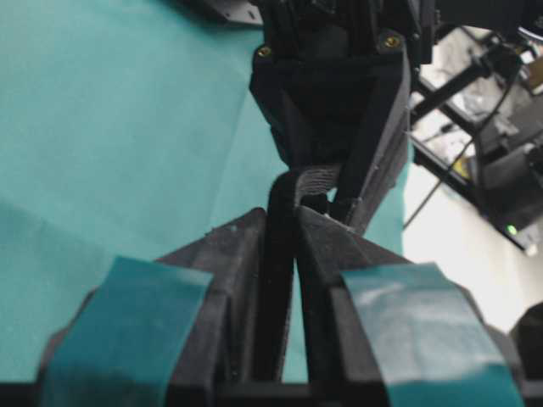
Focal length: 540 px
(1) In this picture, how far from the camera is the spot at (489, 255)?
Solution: 2.425 meters
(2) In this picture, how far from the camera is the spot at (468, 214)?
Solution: 2.512 meters
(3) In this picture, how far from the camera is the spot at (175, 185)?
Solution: 0.408 meters
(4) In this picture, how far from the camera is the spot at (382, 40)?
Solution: 0.218 meters
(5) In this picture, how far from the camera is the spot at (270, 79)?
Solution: 0.235 meters
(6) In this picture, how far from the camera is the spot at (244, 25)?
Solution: 0.566 meters
